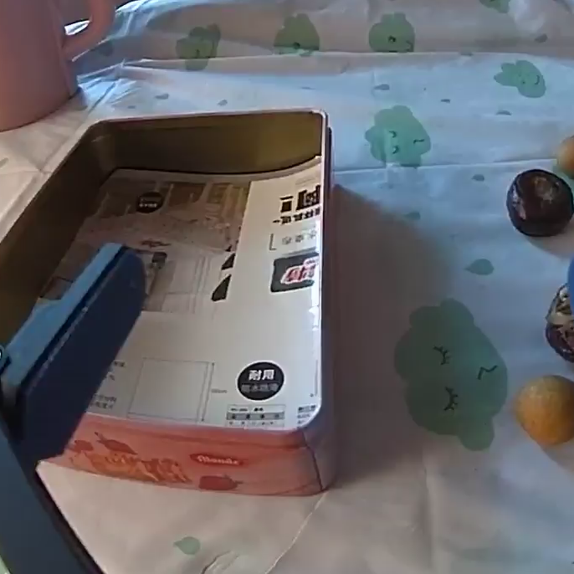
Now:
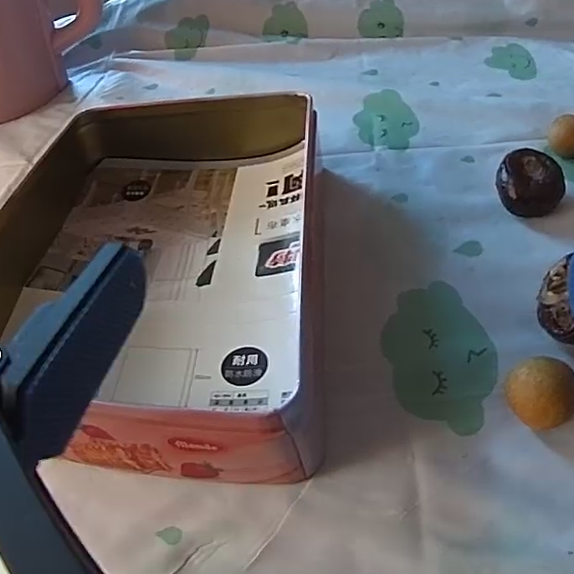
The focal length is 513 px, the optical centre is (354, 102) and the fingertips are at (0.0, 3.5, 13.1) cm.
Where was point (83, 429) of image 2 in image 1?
[102, 441]
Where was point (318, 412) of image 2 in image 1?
[335, 427]
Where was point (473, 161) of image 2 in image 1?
[484, 179]
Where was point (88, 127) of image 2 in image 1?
[102, 138]
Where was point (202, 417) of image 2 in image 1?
[223, 433]
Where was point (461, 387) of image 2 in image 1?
[472, 403]
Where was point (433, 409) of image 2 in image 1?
[445, 424]
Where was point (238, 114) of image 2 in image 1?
[252, 128]
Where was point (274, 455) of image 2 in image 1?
[292, 469]
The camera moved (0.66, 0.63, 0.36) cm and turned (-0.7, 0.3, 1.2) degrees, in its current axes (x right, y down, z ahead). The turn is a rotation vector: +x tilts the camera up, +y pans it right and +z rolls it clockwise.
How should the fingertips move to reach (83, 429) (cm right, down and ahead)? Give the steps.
Same point in image 1: (102, 441)
Lens distortion: too large to triangulate
Depth by eye ≈ 11.9 cm
Right of the camera ≈ -8.5 cm
Down from the camera ≈ 10.2 cm
From the fingertips = (right, down, depth) − fingertips = (-8.5, 10.2, 11.9) − (0.0, 3.5, 13.1) = (-8.5, 6.7, -1.2) cm
Between the fingers? no
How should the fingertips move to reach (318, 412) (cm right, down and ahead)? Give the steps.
Same point in image 1: (335, 427)
Lens distortion: too large to triangulate
Depth by eye ≈ 14.4 cm
Right of the camera ≈ -1.2 cm
Down from the camera ≈ 10.0 cm
From the fingertips = (right, down, depth) − fingertips = (-1.2, 10.0, 14.4) − (0.0, 3.5, 13.1) = (-1.2, 6.5, 1.3) cm
Between the fingers? no
